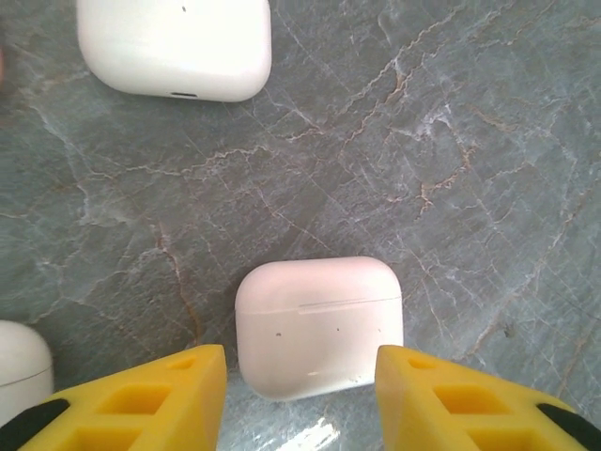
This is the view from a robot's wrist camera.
**Out of the grey table seen at <470, 141> and the spot at <30, 123>, which is closer in?**
spot at <30, 123>

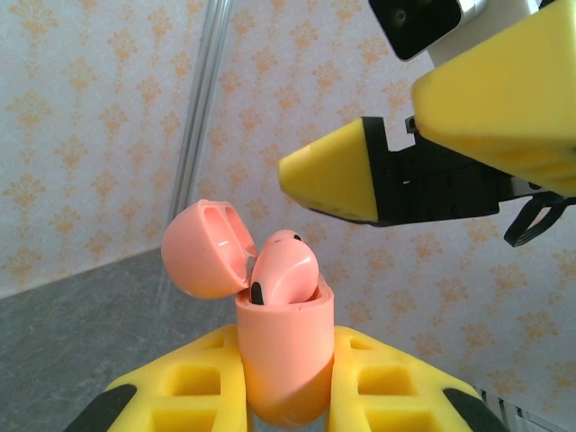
**Out of the coral case seen at <283, 369> and the spot at <534, 271>, which is closer in?**
coral case seen at <283, 369>

